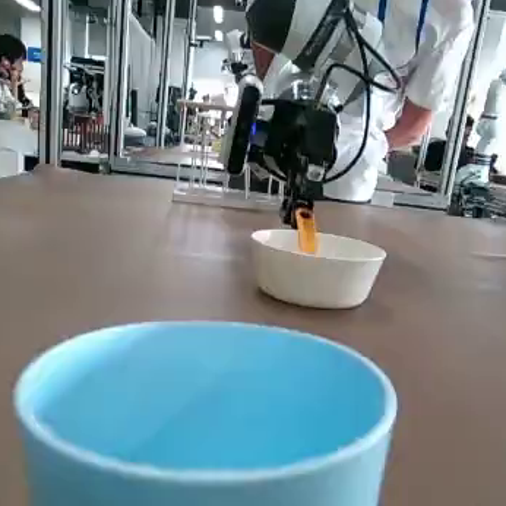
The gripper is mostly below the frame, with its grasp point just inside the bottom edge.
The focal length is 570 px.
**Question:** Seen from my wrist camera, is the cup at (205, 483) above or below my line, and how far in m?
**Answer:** 0.04 up

